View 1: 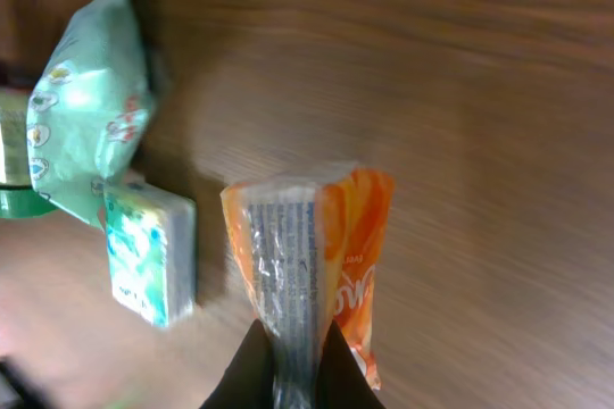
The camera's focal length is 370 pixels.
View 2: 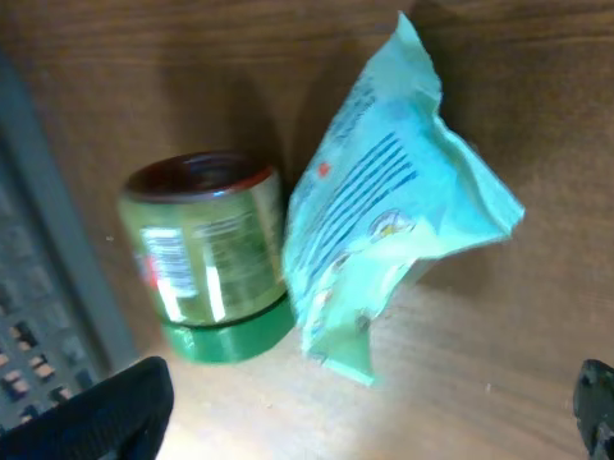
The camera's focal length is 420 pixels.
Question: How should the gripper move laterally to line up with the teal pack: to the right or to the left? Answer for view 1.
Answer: Left.

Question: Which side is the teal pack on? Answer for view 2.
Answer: Right.

